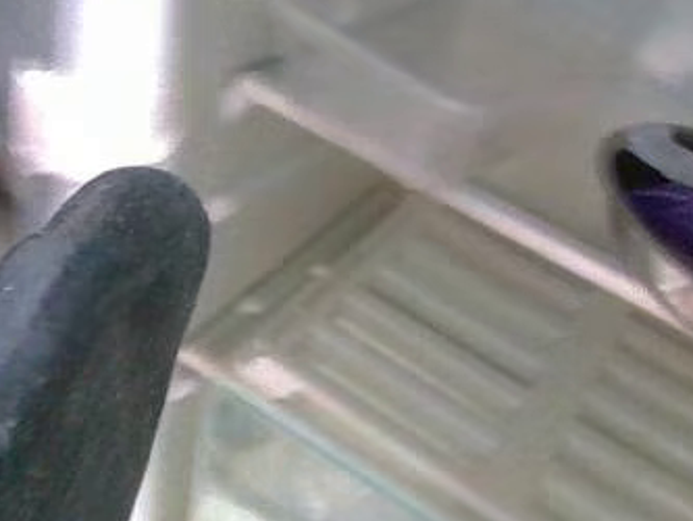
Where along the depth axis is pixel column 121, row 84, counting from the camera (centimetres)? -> I'd estimate 31 cm.
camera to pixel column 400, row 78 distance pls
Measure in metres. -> 0.31 m.
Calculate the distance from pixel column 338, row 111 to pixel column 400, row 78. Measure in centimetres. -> Around 3 cm.
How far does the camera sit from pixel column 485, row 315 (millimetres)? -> Looks like 519 mm.
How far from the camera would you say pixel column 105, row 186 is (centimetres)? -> 9 cm.
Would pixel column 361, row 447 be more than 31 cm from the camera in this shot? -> yes
